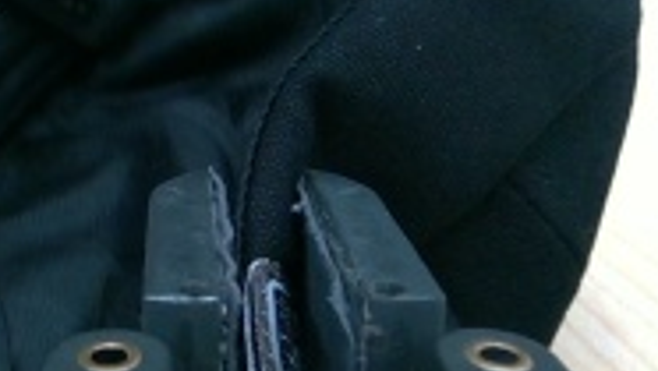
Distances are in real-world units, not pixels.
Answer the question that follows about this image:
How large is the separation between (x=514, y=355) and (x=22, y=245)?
148 mm

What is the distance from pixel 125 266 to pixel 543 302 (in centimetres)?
9.6

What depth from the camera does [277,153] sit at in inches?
4.12

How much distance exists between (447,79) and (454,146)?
0.036ft

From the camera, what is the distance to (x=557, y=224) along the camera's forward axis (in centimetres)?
14.4

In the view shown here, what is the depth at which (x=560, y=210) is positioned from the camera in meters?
0.144

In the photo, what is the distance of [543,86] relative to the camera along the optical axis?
13.4cm

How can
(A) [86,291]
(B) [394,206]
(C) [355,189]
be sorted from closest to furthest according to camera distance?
(C) [355,189] < (B) [394,206] < (A) [86,291]

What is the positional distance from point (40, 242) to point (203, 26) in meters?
0.074

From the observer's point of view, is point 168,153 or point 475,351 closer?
point 475,351

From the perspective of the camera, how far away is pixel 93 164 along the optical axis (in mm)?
202

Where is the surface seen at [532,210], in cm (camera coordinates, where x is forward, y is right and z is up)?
(14.1, 3.4, -0.4)

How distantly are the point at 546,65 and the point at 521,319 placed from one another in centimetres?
4.6

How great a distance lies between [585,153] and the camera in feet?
0.478

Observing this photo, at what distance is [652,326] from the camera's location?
0.213m

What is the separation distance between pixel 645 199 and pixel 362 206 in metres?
0.171

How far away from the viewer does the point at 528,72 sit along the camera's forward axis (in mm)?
132

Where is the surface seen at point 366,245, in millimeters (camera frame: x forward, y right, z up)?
(86, 4, -7)

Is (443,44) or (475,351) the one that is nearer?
(475,351)

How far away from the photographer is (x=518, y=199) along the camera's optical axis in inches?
5.49

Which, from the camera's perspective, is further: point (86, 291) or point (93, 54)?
point (93, 54)

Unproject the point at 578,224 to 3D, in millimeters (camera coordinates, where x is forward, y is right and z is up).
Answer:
(146, 43, -7)

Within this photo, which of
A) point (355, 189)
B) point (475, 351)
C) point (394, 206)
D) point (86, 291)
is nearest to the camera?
point (475, 351)
